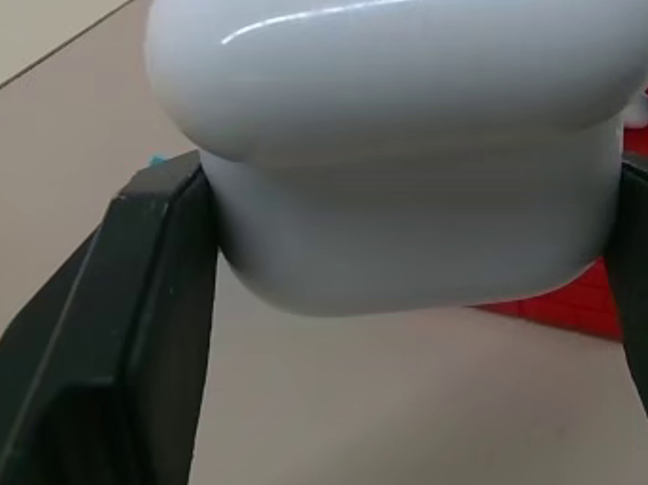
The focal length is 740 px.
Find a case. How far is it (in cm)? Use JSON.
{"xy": [414, 134], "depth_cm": 7.1}
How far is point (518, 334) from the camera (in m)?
0.187
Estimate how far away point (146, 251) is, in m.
0.073
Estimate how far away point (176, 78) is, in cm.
7.0
